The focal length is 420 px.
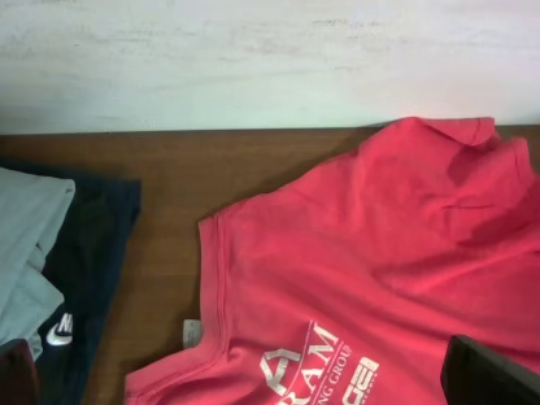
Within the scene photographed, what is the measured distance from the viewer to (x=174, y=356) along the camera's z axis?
0.342 meters

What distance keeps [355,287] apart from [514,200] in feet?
0.621

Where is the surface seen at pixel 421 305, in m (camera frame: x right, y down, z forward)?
(0.135, 0.093, 0.386)

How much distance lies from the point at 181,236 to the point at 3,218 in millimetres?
148

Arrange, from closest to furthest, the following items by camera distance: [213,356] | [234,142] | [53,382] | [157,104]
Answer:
1. [53,382]
2. [213,356]
3. [157,104]
4. [234,142]

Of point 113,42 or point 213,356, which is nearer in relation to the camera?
point 113,42

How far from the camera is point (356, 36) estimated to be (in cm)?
31.8

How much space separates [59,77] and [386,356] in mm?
363

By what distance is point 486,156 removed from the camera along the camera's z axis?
1.451ft

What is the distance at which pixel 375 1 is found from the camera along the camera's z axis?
0.287 meters

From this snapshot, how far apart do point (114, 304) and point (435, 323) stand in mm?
285

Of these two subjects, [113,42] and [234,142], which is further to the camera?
[234,142]

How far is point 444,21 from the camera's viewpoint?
1.014 ft

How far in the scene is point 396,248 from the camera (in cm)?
40.5

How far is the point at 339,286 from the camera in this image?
38.6 cm

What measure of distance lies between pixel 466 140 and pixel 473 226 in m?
0.089

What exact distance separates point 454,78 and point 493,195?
0.425ft

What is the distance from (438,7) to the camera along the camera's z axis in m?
0.296

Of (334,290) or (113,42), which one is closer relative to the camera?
(113,42)

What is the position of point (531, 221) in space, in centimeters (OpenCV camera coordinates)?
(25.2, 1.8, 42.2)

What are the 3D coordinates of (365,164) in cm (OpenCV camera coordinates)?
(9.3, -3.8, 42.5)

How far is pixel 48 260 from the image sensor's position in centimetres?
31.9

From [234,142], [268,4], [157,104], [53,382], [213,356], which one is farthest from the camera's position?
[234,142]
